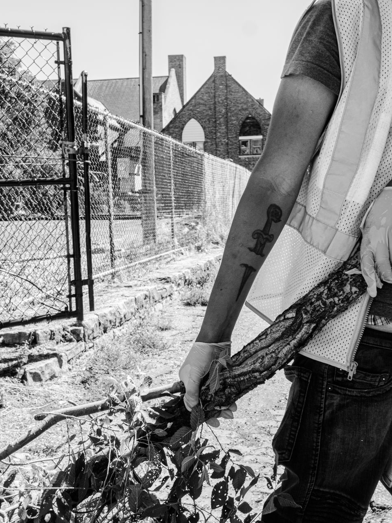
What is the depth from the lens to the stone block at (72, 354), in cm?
443.0
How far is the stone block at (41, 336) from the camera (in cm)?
435.9
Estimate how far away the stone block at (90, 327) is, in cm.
480.5
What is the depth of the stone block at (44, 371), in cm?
402.0
